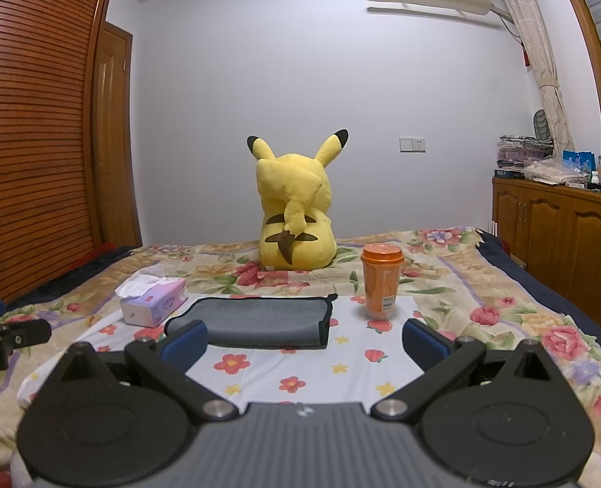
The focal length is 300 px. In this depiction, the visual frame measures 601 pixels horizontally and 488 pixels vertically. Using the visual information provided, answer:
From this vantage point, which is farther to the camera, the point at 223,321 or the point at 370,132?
the point at 370,132

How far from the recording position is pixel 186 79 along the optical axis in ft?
5.682

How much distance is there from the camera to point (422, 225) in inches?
72.05

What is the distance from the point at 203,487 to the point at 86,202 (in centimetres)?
122.4

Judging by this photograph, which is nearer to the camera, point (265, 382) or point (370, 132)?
point (265, 382)

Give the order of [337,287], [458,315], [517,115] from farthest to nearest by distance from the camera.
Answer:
[517,115]
[337,287]
[458,315]

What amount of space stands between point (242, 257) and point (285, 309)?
19.96 inches

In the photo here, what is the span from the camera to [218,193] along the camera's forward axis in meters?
1.921

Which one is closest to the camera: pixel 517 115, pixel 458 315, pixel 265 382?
pixel 265 382

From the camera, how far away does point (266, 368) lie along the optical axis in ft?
1.361

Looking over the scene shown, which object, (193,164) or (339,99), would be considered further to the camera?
(193,164)

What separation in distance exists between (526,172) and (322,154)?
125.9 cm

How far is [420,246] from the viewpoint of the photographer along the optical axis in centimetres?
100.9

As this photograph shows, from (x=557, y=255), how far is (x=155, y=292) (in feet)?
5.295

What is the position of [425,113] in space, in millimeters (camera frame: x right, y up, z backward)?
(796, 843, -1640)

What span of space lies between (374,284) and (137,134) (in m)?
2.106

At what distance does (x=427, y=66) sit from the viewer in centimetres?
155.3

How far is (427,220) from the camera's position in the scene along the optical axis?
1.817 meters

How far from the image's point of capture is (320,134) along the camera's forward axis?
1.761m

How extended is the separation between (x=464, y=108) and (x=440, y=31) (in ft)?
1.933

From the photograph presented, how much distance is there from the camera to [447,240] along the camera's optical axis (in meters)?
1.019

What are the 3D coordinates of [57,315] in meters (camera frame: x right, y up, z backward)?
(-0.616, -0.175, -0.539)

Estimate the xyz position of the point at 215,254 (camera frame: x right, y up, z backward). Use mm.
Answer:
(-328, -41, -1115)
